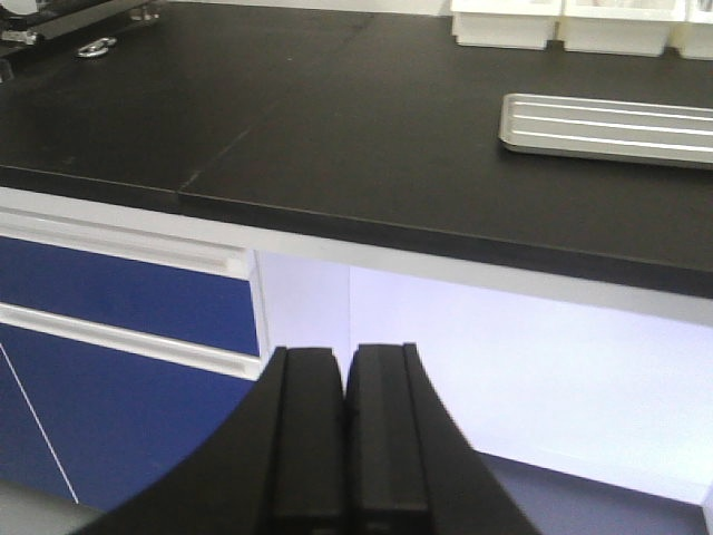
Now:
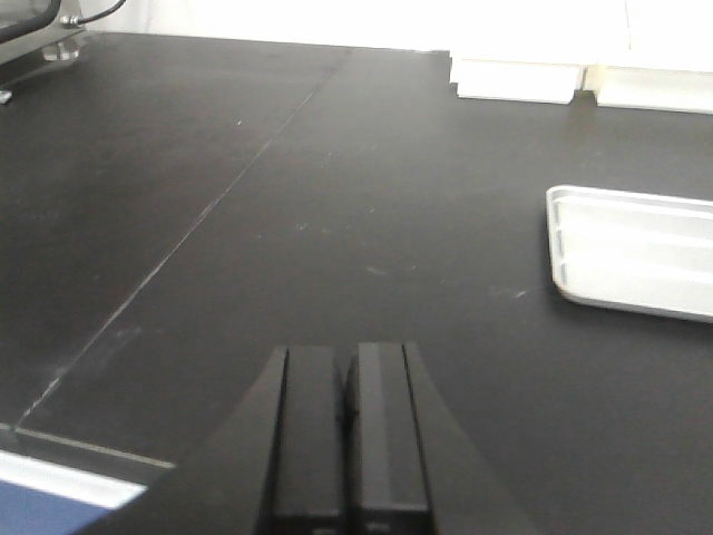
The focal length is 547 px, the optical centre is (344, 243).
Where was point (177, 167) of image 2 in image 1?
[246, 84]
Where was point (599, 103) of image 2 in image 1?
[566, 48]
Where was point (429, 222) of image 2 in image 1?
[424, 113]
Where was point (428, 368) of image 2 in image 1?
[414, 176]
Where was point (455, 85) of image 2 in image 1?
[455, 36]
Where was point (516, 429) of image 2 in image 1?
[462, 199]
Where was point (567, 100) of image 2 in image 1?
[542, 47]
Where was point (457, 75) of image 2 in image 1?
[457, 29]
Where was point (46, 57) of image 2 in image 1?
[132, 17]
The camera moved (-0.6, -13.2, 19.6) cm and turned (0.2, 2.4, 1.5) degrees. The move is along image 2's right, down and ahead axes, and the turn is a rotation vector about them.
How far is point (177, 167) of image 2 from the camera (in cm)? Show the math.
Same point in image 1: (246, 84)
Lens distortion: small
Without the rotation = (246, 84) rotated by (-0.2, -2.4, -1.5) degrees = (218, 88)
Disparity in y = 88 - 167 = -79 px
Pixels from centre = 88 - 243 = -155 px
Depth = (focal length * move down - pixels from centre * move ahead) / disparity = (547 * (-13.2) - (-155) * 19.6) / (-79) = (-7220.4 - (-3038)) / (-79) = -4182.4 / (-79) = 52.9 cm
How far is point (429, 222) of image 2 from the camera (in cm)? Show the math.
Same point in image 1: (424, 113)
Lens distortion: small
Without the rotation = (424, 113) rotated by (-0.2, -2.4, -1.5) degrees = (397, 114)
Disparity in y = 114 - 222 = -108 px
Pixels from centre = 114 - 243 = -129 px
Depth = (focal length * move down - pixels from centre * move ahead) / disparity = (547 * (-13.2) - (-129) * 19.6) / (-108) = (-7220.4 - (-2528.4)) / (-108) = -4692 / (-108) = 43.4 cm
